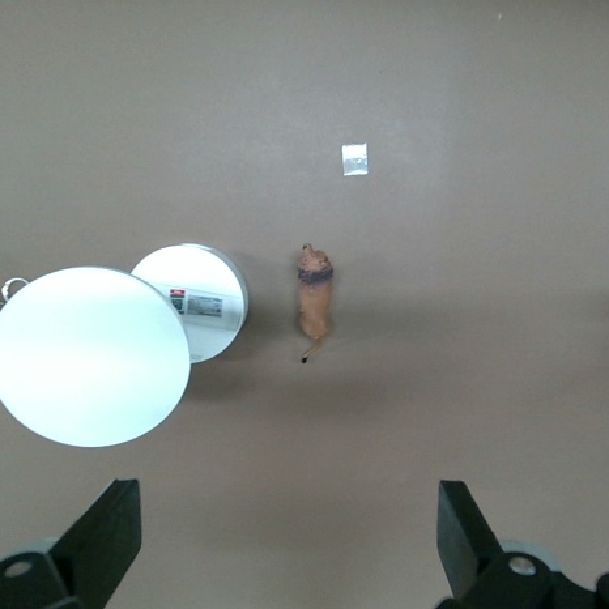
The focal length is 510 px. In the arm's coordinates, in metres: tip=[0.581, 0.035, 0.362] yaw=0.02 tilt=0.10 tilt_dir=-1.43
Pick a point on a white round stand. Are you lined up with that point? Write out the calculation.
White round stand: pixel (192, 275)
Where the gripper would land: (307, 300)
Error right in the picture: about -0.111 m
Error up in the picture: about 0.026 m
Picture right, in the arm's axes = (cos(yaw), sin(yaw)) = (cos(0.02), sin(0.02)) = (1.000, 0.020)
Picture up, in the arm's axes = (-sin(yaw), cos(yaw)) = (-0.020, 1.000)
Move = error right * picture right + error up * picture up = -0.111 * (1.000, 0.020) + 0.026 * (-0.020, 1.000) = (-0.112, 0.024) m
Goal = tip + move = (0.581, 0.035) + (-0.112, 0.024) = (0.469, 0.059) m
Distance to move = sqrt((-0.112)^2 + 0.024^2) = 0.115 m
Lined up (within 0.02 m)? 0.115 >= 0.02, so no
